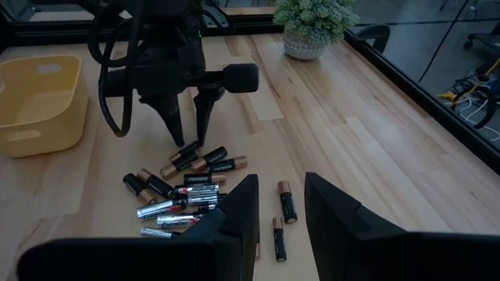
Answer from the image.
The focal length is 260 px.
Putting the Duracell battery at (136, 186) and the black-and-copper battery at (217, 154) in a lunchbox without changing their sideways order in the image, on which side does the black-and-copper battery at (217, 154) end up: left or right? Right
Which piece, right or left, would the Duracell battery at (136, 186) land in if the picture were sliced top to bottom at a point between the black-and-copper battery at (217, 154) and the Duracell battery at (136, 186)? Left
